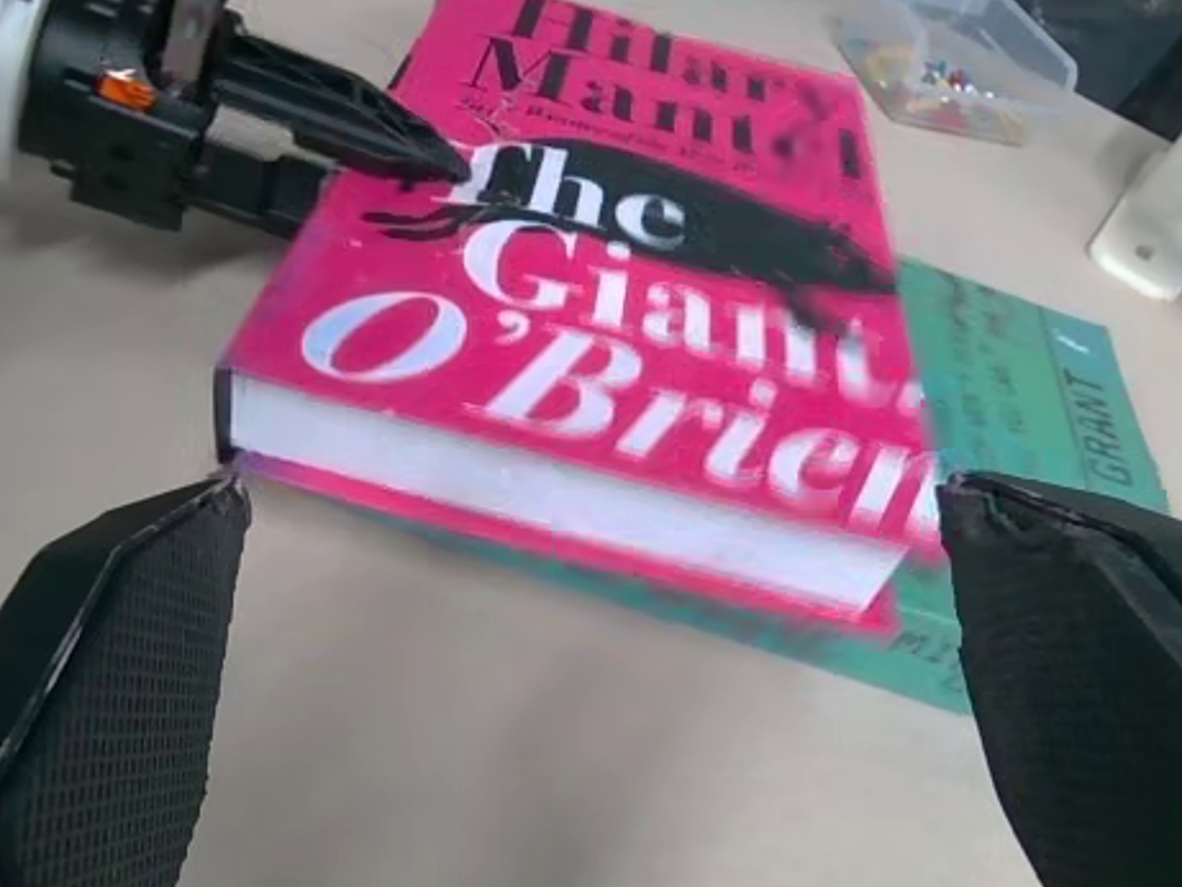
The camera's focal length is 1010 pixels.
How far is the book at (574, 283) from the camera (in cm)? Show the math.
Actual size ≈ 16.3 cm
Edge pixels: (314, 213), (913, 376)
Apparent size = √((913 - 314)² + (376 - 213)²) = 621 px
Distance = focal length · actual size / apparent size = 1010 · 16.3 / 621 = 26.5 cm
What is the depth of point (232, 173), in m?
0.281
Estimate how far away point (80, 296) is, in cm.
28.6
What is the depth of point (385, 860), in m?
0.202
